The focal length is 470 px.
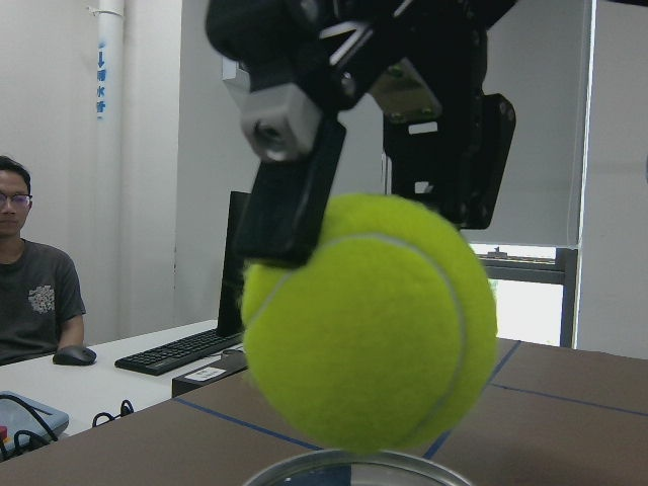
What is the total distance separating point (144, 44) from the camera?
234.7 centimetres

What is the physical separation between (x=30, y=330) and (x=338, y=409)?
175.9cm

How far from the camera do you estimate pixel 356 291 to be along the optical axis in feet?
0.34

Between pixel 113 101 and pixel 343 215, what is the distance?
8.391ft

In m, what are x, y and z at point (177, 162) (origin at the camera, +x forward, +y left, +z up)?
(2.286, 0.712, 0.401)

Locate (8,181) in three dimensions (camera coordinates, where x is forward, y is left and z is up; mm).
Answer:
(1557, 1049, 210)

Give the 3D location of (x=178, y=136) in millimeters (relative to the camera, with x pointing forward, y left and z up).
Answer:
(2281, 705, 528)

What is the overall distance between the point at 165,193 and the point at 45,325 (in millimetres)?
926

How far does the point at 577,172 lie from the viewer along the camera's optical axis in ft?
7.42

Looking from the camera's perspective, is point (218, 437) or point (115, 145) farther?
point (115, 145)

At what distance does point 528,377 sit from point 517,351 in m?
0.19

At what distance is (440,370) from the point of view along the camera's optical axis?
0.10m

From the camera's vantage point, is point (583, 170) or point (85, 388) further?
point (583, 170)

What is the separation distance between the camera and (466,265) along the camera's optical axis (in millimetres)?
112

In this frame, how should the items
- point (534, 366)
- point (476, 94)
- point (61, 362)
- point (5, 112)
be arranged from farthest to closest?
1. point (5, 112)
2. point (61, 362)
3. point (534, 366)
4. point (476, 94)

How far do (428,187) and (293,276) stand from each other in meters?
0.09

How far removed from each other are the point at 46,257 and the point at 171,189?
764 millimetres

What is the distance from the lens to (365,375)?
0.333 feet

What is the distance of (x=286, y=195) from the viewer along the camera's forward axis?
109 mm

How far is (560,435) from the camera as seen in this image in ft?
2.18

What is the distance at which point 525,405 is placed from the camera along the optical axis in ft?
2.55

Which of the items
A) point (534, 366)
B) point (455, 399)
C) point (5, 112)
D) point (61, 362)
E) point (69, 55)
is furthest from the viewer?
point (69, 55)

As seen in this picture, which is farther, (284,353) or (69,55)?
(69,55)
